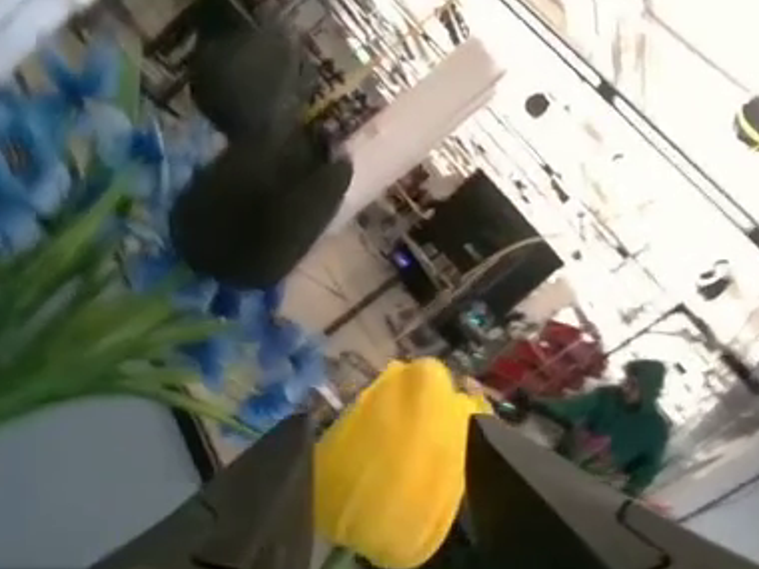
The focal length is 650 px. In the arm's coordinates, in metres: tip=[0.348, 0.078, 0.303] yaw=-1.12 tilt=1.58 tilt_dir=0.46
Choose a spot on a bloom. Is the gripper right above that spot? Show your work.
Bloom: at (374, 542)
Spot straight below the gripper: below the image
Gap right in the image ≈ 0.017 m
Gap up in the image ≈ 0.006 m
Image right, in the arm's axes = (cos(yaw), sin(yaw)) = (cos(-1.12), sin(-1.12)) = (0.436, -0.900)
Image up, in the arm's axes = (-sin(yaw), cos(yaw)) = (0.900, 0.436)
Move = gap right · image right + gap up · image up = 0.017 · (0.436, -0.900) + 0.006 · (0.900, 0.436) = (0.013, -0.013) m
Target = tip + move = (0.348, 0.078) + (0.013, -0.013) = (0.361, 0.065) m
Length of the move = √(0.013² + (-0.013)²) = 0.018 m
Lined up (within 0.02 m)? 0.018 < 0.02, so yes
